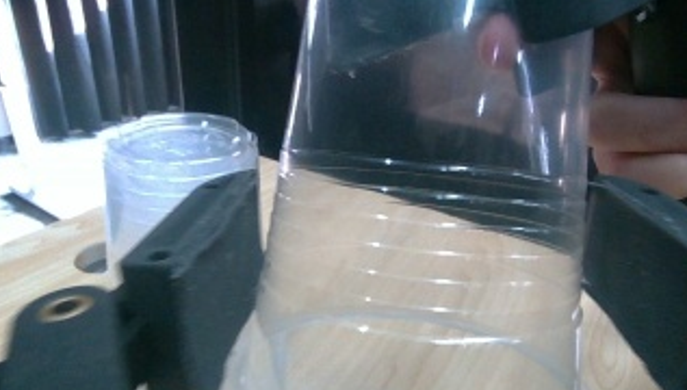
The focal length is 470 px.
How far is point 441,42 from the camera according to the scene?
72mm

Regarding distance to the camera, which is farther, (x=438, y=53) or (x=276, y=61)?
(x=276, y=61)

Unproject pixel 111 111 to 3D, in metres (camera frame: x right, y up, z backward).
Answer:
(-1.066, 0.387, -2.253)

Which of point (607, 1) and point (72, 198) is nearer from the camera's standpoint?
point (607, 1)

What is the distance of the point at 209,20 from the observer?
1.364 meters

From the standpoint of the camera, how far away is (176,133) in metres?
0.166

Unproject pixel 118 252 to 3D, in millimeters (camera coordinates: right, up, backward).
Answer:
(-75, -19, -163)

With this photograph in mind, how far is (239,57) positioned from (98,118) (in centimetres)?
109.6

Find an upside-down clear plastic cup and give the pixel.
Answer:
(428,254)

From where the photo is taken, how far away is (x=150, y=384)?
7.3cm

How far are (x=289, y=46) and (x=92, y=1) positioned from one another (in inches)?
40.48

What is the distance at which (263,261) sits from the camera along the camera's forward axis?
0.324ft

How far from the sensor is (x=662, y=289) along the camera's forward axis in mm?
73

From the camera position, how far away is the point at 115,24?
6.959ft

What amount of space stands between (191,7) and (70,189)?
0.830 metres

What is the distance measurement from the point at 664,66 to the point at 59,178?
2.010 m

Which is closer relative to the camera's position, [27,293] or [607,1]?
[607,1]

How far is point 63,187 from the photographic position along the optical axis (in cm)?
174.2
